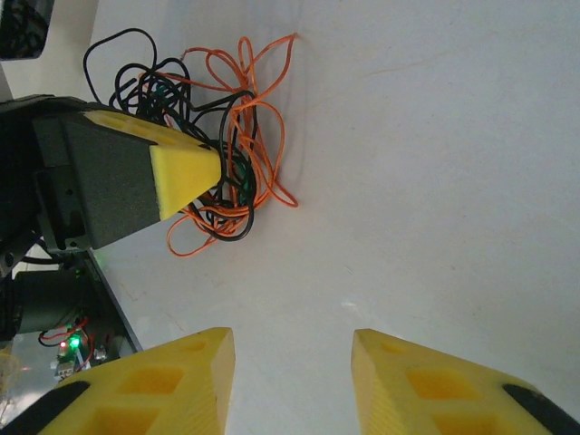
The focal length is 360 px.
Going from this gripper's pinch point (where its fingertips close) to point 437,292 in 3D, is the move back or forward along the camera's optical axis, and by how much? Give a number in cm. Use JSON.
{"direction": "forward", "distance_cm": 3.6}

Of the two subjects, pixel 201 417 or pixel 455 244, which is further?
pixel 455 244

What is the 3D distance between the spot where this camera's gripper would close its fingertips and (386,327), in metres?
0.063

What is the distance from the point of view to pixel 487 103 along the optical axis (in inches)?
4.81

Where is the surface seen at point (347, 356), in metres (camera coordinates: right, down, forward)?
(0.026, 0.061, 0.155)

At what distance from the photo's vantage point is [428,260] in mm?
133

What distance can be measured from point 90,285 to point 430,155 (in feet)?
1.205

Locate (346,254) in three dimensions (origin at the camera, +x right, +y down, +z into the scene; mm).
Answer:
(26, 16, 159)

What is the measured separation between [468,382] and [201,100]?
0.241 metres

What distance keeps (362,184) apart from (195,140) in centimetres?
9.1

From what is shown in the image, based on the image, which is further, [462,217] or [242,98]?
[242,98]

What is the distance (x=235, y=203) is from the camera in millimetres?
202

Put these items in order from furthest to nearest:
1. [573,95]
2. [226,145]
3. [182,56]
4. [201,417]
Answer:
[182,56] → [226,145] → [573,95] → [201,417]

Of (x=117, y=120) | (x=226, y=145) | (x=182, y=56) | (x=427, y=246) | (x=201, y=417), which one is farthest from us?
(x=182, y=56)

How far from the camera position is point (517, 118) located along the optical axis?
0.379 ft

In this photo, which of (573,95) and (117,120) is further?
(117,120)

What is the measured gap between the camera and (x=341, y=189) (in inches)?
6.43

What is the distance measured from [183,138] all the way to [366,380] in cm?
14.7

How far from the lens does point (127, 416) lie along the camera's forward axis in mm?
60

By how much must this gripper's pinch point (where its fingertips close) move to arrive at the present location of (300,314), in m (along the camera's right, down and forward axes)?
(0.005, 0.014, 0.082)

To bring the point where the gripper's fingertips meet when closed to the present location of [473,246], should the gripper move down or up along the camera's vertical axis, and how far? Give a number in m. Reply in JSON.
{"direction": "up", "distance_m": 0.024}

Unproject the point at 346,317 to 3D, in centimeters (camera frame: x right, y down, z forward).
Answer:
(2.6, 4.4, 15.7)

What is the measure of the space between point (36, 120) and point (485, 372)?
17.0 centimetres

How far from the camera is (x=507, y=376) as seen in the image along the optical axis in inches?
2.65

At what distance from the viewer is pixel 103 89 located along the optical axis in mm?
416

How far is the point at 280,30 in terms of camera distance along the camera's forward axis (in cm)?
20.0

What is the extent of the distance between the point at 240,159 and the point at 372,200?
0.080m
